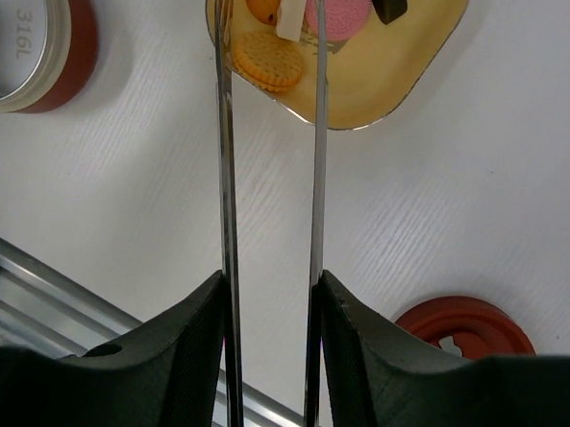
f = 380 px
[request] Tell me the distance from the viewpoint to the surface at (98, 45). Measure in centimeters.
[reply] 27.8 centimeters
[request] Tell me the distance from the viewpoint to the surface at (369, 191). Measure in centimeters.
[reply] 28.3 centimeters
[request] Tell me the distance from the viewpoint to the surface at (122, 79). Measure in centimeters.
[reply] 28.2 centimeters
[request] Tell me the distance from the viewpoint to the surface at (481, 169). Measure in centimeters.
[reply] 27.4 centimeters
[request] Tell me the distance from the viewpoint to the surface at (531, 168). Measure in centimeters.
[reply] 27.1 centimeters
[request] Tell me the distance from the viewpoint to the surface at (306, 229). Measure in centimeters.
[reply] 29.2 centimeters
